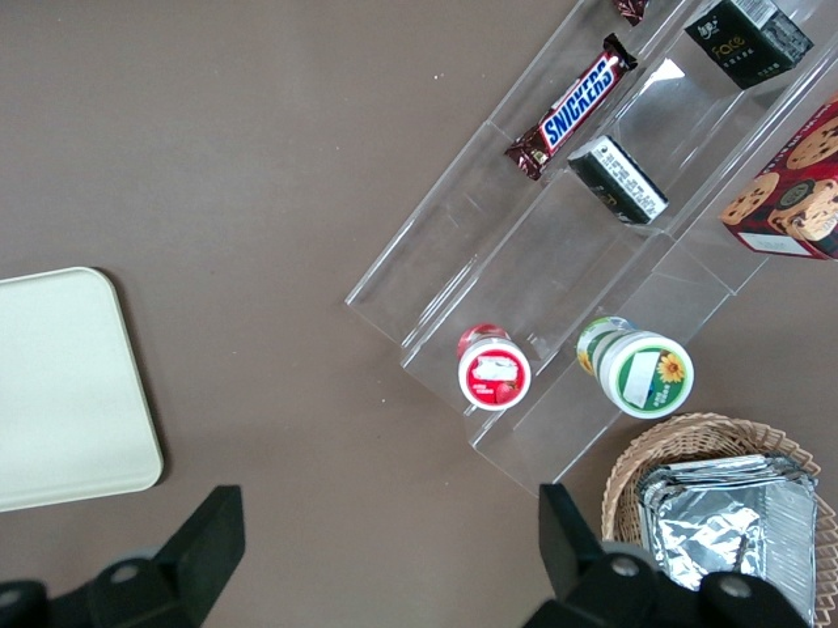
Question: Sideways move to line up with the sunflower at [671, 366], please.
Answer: Right: 16.5 cm

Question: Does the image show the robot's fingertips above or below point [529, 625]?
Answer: Above

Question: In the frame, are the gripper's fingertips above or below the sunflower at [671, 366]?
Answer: Below

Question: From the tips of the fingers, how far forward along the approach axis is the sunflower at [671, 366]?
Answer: 16.6 cm

